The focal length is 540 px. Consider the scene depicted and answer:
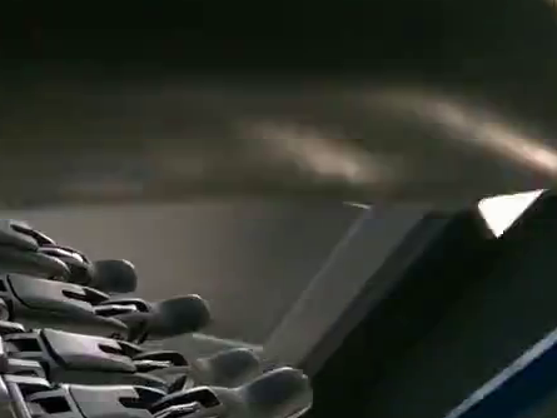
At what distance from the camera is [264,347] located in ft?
16.328

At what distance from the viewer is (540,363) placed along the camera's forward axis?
1.851m

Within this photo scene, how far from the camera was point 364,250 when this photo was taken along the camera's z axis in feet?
13.336

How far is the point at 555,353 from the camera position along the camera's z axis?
5.962 ft

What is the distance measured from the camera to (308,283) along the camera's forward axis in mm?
4410
